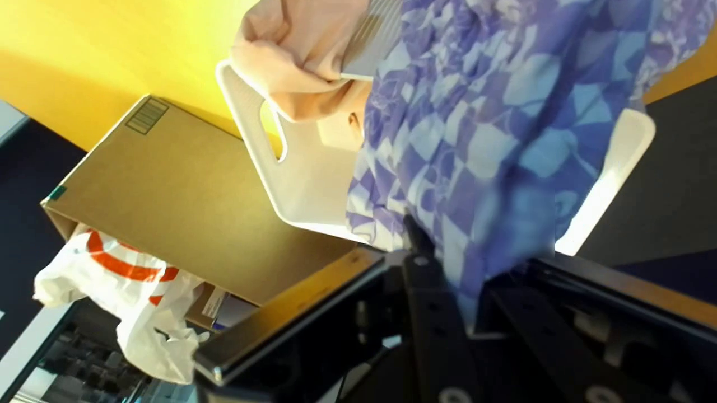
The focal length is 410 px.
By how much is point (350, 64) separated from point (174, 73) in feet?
1.429

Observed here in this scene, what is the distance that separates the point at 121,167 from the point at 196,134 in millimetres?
138

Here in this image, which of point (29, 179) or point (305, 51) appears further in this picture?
point (29, 179)

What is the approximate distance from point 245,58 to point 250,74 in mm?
16

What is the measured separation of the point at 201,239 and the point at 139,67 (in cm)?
31.5

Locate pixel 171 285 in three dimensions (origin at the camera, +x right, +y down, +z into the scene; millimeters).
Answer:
(-300, 133, 658)

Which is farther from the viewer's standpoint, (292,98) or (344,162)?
(344,162)

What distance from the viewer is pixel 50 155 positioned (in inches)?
86.39

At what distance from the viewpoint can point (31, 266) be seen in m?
2.096

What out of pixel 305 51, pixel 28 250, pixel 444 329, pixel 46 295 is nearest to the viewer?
pixel 444 329

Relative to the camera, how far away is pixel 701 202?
1.622 ft

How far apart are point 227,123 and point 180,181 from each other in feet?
0.451

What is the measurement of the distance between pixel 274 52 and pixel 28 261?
7.840 ft

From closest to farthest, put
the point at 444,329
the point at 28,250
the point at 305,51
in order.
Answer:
1. the point at 444,329
2. the point at 305,51
3. the point at 28,250

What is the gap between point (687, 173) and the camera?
488 millimetres

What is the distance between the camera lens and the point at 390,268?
124 millimetres

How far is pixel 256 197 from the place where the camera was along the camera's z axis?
73.7cm

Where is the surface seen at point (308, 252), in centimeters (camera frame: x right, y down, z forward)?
(-9.0, 8.9, 73.0)

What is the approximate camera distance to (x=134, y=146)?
69.2 cm

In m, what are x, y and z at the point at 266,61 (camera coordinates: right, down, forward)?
(-0.083, -0.128, 0.371)

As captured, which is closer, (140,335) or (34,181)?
(140,335)

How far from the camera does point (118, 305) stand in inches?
25.48

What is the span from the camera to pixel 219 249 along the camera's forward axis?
0.669 meters
